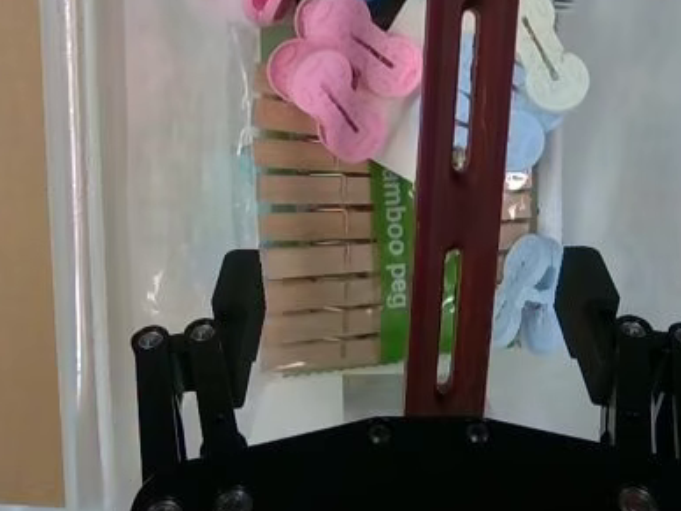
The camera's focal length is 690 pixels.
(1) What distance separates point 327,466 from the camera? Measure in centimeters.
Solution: Somewhere near 11.9 centimeters.
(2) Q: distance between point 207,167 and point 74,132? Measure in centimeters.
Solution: It's about 12.0 centimeters.
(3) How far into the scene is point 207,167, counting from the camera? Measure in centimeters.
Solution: I'd say 29.5 centimeters.
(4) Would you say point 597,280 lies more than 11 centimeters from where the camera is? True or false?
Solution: true
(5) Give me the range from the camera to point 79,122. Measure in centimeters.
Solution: Depth: 17.6 centimeters.
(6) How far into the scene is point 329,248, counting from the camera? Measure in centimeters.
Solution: Looks like 28.3 centimeters.
